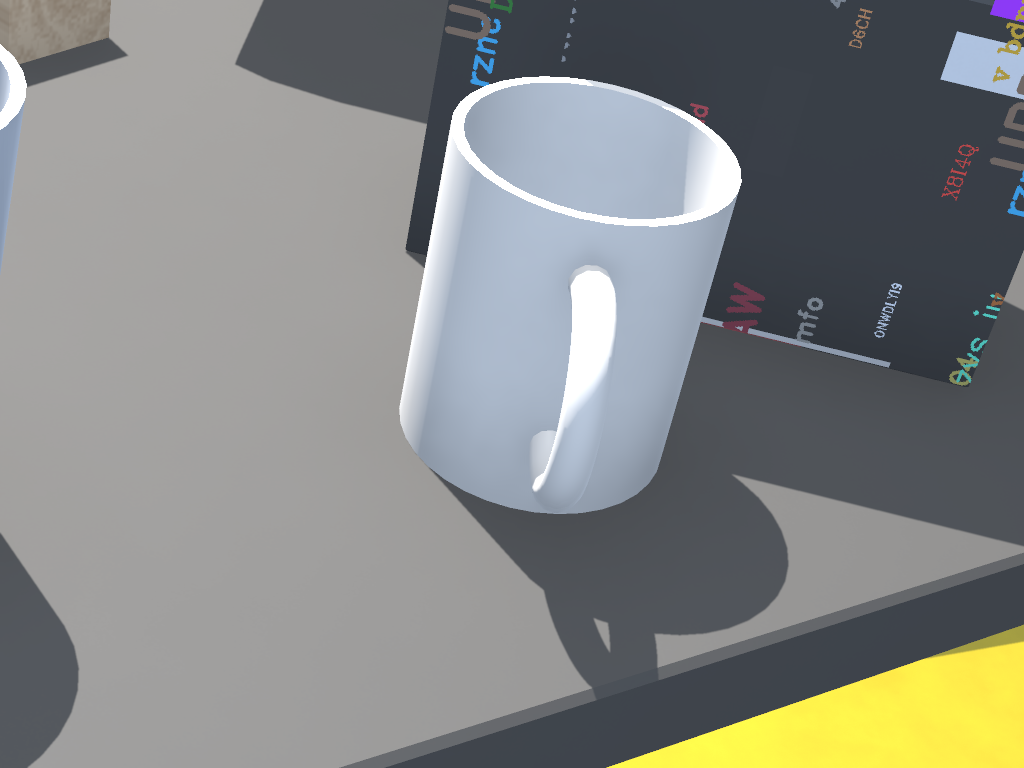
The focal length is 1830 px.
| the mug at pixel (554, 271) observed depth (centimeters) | 41.3 |
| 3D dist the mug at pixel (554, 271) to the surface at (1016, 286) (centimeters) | 23.4 |
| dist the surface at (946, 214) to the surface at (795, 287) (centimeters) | 4.8 |
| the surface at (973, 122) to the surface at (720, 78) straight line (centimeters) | 6.8 |
